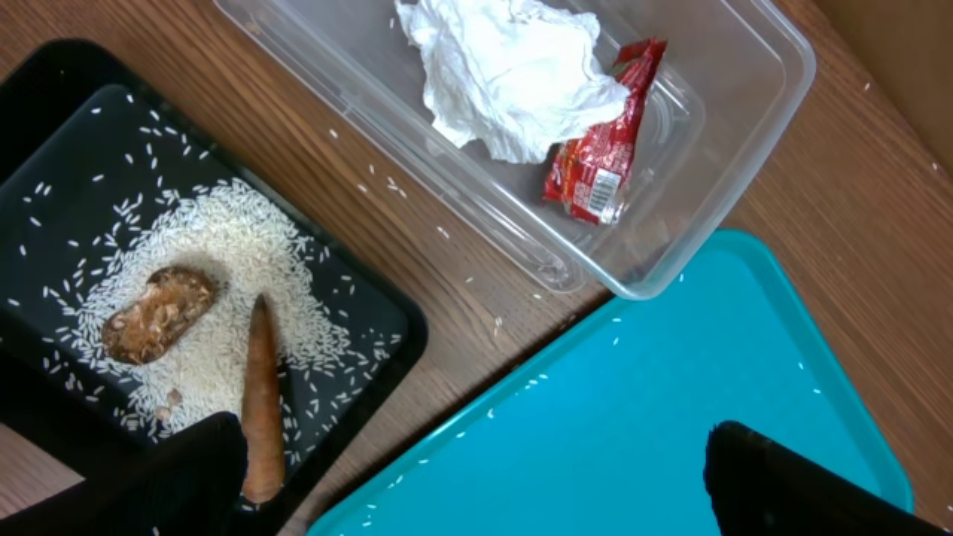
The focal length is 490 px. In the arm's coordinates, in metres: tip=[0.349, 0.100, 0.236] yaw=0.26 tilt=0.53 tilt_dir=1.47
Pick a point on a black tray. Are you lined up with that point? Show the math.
Black tray: pixel (70, 81)
Spot straight below the gripper: (405, 330)
Offset right in the picture ≈ -0.202 m
Offset up in the picture ≈ 0.150 m
Picture right, in the arm's axes = (cos(yaw), sin(yaw)) = (cos(0.26), sin(0.26)) = (0.966, 0.257)
Picture up, in the arm's axes = (-sin(yaw), cos(yaw)) = (-0.257, 0.966)
Move = offset right × picture right + offset up × picture up = -0.202 × (0.966, 0.257) + 0.150 × (-0.257, 0.966) = (-0.234, 0.093) m
New position = tip + move = (0.349, 0.100) + (-0.234, 0.093) = (0.115, 0.193) m
Distance to move = √((-0.234)² + 0.093²) = 0.252 m
Lined up (within 0.02 m)? 0.252 ≥ 0.02, so no
